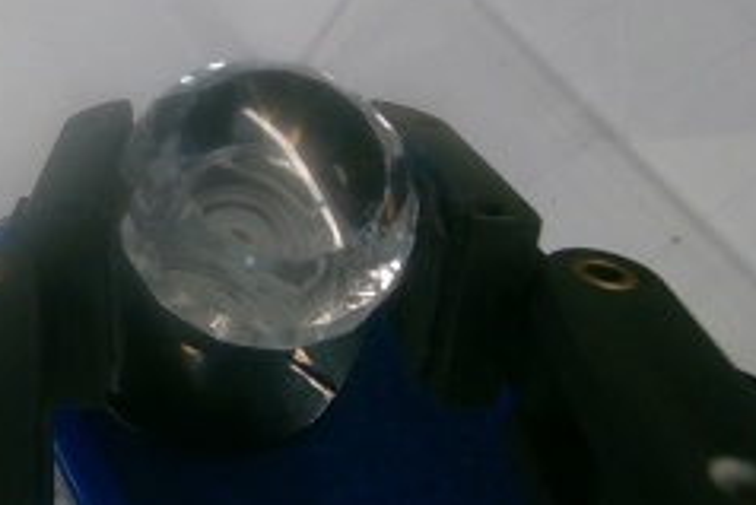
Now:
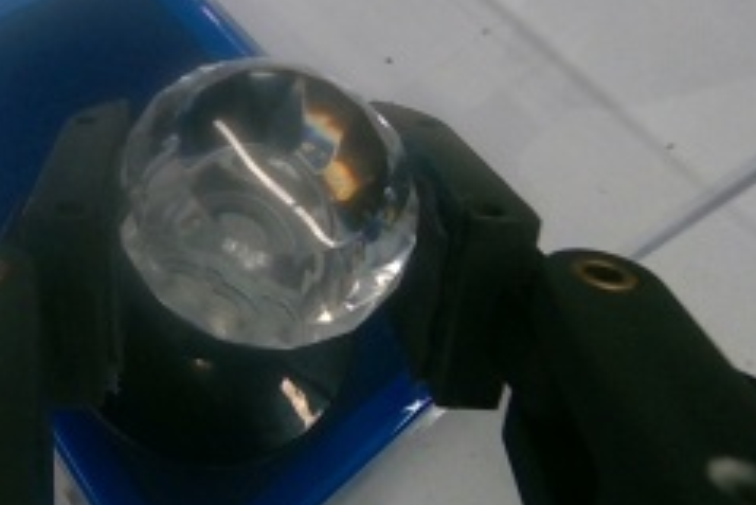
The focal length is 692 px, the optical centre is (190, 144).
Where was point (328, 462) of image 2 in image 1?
moved
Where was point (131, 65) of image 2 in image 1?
hidden
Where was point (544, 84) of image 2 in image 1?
[749, 313]
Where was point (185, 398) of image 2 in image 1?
moved
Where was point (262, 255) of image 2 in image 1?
moved
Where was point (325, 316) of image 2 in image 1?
moved
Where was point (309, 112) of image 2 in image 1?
moved
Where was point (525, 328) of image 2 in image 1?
on the gripper
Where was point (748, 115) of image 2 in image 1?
out of view
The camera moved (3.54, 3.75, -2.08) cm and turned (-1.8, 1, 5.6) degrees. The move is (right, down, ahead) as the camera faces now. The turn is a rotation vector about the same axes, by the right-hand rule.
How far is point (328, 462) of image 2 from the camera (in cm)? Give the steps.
Same point in image 1: it moved, so can't triangulate
Depth by eye ≈ 11.8 cm
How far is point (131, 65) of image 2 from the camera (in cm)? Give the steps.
Same point in image 1: hidden, so can't triangulate
Depth by eye ≈ 16.1 cm
